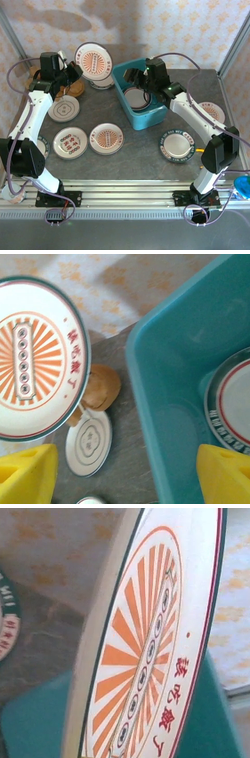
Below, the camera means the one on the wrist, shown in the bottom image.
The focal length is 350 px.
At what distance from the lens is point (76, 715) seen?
2.80 inches

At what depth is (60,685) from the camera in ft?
1.02

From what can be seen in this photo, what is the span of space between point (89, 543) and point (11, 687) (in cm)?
20.7

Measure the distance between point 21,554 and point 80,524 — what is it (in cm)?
9.3

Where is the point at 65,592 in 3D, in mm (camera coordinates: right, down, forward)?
(-92, -62, 535)

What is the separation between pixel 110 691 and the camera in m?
0.13

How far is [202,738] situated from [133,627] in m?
0.35

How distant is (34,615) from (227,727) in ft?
0.96

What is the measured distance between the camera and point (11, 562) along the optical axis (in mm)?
464

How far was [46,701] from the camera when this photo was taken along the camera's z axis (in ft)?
1.06

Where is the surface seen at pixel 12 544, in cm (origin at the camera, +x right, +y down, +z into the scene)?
(-14.4, -11.4, 43.9)

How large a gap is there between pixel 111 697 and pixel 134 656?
0.064ft

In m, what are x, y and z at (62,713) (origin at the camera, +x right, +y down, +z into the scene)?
(-0.055, 0.071, 0.305)

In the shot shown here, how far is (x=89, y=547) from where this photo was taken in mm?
458

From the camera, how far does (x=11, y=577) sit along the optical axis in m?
0.49

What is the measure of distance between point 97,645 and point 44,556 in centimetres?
41.7

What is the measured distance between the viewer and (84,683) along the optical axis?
0.07 metres

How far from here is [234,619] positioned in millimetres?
640
